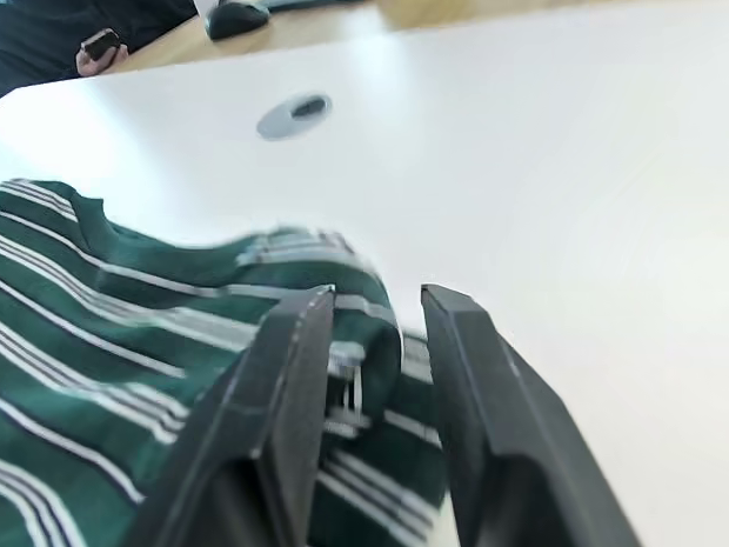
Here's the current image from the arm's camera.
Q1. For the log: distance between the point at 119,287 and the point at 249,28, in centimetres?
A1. approx. 51.6 cm

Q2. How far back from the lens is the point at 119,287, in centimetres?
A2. approx. 19.2 cm

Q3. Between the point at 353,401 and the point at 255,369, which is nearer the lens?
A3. the point at 255,369

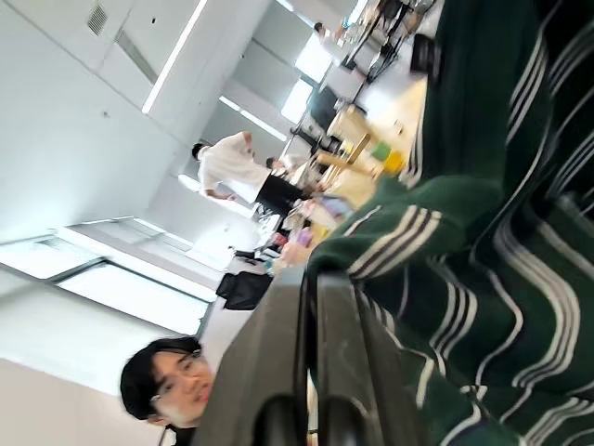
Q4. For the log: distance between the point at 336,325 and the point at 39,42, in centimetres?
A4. approx. 250.3 cm

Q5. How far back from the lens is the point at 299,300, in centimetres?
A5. approx. 7.4 cm

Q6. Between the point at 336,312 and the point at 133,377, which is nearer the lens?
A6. the point at 336,312

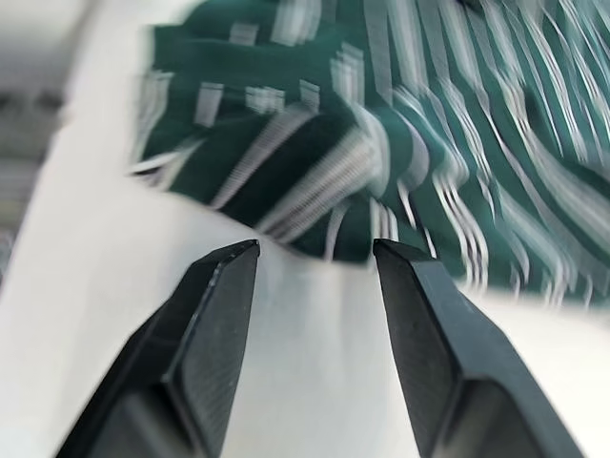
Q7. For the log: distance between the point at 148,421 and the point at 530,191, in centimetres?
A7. approx. 17.8 cm

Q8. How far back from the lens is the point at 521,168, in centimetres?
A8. approx. 14.9 cm

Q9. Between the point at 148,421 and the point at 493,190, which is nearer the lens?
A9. the point at 148,421

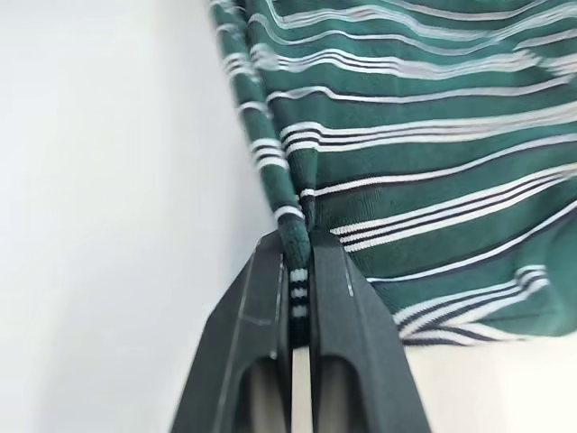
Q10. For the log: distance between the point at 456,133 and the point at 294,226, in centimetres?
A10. approx. 9.6 cm

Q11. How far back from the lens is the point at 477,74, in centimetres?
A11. approx. 14.5 cm

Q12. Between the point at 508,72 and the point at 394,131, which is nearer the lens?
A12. the point at 394,131

